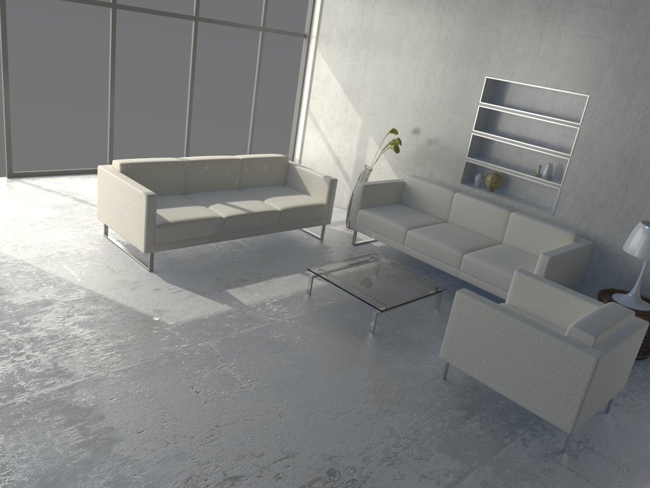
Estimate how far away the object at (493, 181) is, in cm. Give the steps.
Edge pixels: (493, 172), (493, 191)
True size ≈ 17.3 cm
Size in pixels = 191 - 172 = 19 px
Focal length ≈ 560 px
Distance = focal length * true size / size in pixels = 560 * 17.3 / 19 = 509.9 cm
